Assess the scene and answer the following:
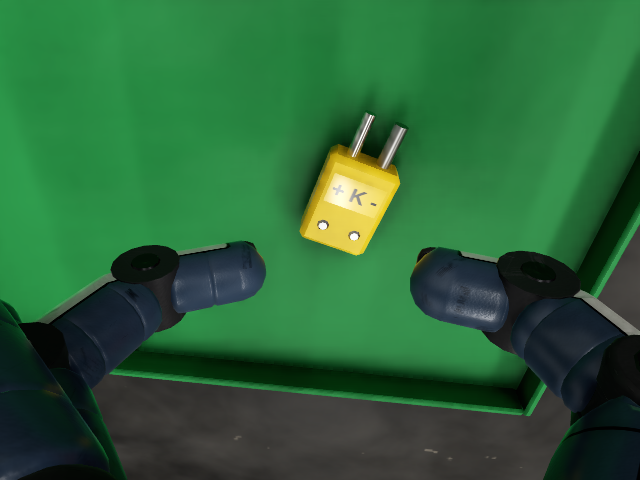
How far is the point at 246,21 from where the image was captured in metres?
0.134

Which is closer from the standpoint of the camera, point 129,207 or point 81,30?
point 81,30

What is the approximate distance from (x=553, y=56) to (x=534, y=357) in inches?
3.66

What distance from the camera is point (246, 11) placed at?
0.132 m

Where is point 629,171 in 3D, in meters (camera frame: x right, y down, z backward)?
(0.107, -0.024, -0.152)

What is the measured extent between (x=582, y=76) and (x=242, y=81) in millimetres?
107

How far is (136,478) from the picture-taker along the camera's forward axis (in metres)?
0.293

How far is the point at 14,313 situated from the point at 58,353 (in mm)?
64

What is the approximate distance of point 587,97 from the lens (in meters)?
0.141

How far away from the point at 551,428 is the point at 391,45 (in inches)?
8.66

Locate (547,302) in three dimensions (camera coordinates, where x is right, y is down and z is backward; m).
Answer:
(0.052, 0.014, -0.100)

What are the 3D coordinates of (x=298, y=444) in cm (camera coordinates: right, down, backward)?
(-1.3, 12.1, -26.2)

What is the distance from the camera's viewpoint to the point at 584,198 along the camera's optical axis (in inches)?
6.31

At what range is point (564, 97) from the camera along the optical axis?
0.141 meters

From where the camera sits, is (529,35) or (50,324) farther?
(529,35)

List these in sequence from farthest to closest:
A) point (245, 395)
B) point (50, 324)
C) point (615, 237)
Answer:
point (245, 395) → point (615, 237) → point (50, 324)

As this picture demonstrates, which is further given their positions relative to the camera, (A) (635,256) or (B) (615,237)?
(A) (635,256)

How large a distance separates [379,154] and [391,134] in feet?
0.042

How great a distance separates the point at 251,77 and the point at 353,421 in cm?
19.0

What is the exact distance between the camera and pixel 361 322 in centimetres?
20.0

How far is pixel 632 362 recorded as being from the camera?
0.083m

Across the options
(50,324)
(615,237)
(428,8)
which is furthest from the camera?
(615,237)

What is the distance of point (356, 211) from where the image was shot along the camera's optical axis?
153 mm
